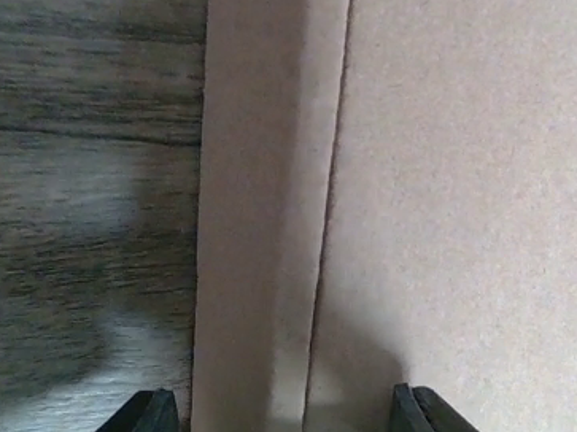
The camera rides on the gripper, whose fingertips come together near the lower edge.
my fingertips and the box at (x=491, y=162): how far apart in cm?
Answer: approx. 5.1cm
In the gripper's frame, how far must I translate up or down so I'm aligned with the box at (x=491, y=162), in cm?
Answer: 3.7cm up
